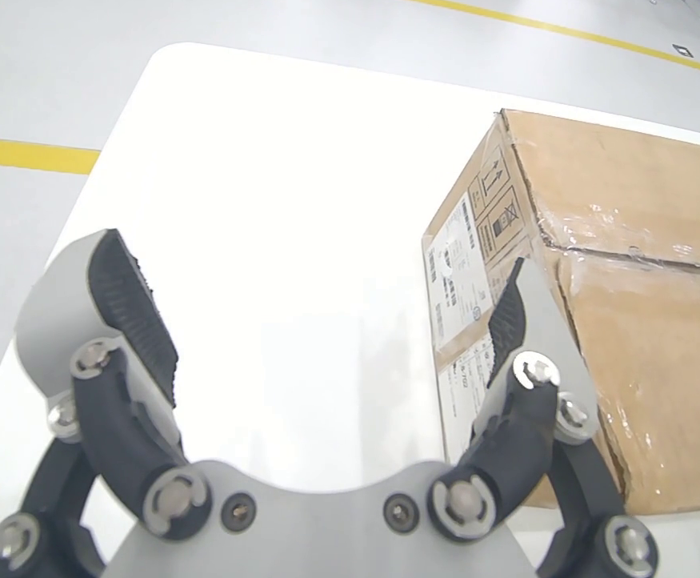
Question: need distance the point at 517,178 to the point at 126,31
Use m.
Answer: Just about 1.77 m.

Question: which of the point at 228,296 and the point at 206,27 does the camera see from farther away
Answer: The point at 206,27 is further away.

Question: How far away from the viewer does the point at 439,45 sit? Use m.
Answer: It's roughly 1.77 m from the lens.

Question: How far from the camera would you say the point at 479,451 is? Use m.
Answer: Roughly 0.08 m.

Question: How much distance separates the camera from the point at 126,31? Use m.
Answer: It's about 1.34 m away.

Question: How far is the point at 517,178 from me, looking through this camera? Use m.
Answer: I'd estimate 0.24 m.

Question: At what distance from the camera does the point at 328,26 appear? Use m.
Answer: That's 1.65 m.

